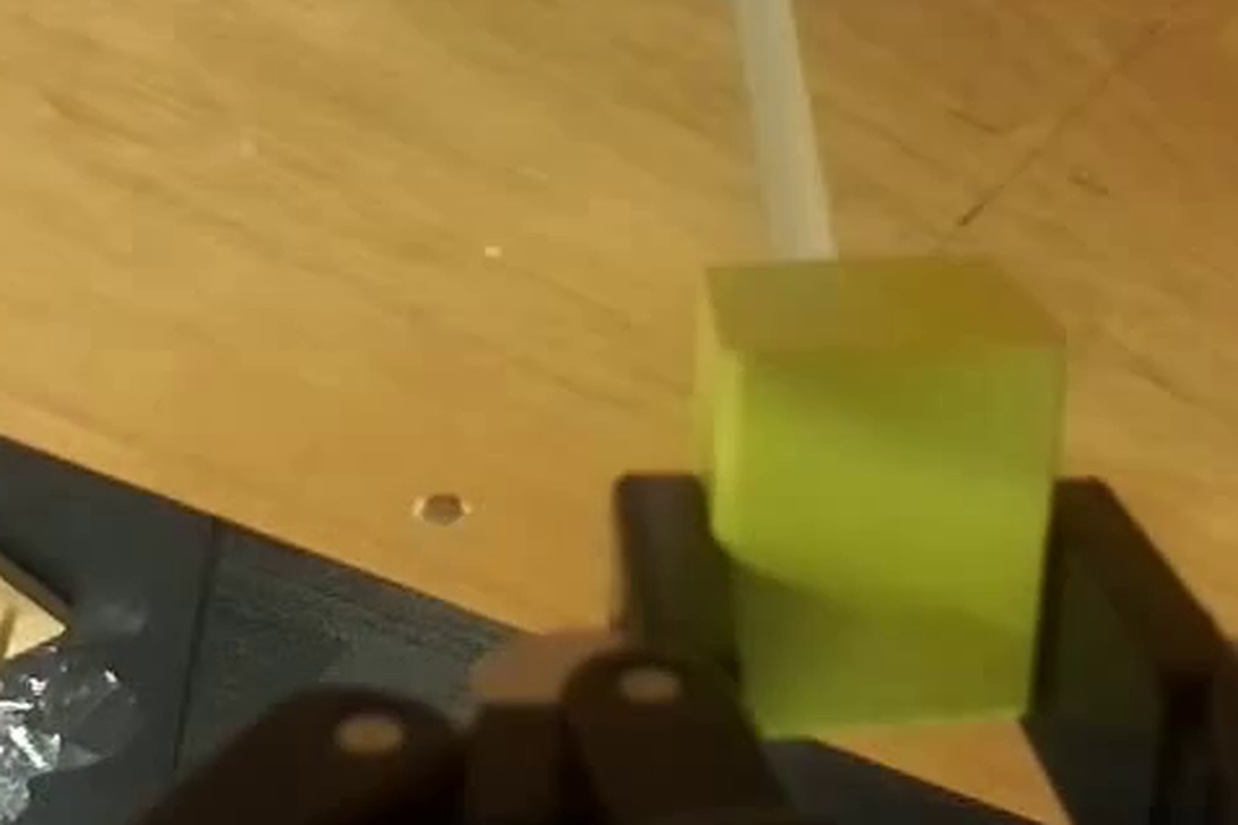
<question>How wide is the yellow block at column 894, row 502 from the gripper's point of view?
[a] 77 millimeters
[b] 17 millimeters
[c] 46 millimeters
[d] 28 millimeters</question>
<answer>[d]</answer>
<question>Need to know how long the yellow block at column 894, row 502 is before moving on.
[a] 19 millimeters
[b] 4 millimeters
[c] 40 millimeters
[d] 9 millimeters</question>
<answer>[c]</answer>
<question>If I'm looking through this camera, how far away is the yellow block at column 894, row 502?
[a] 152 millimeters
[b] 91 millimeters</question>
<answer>[a]</answer>
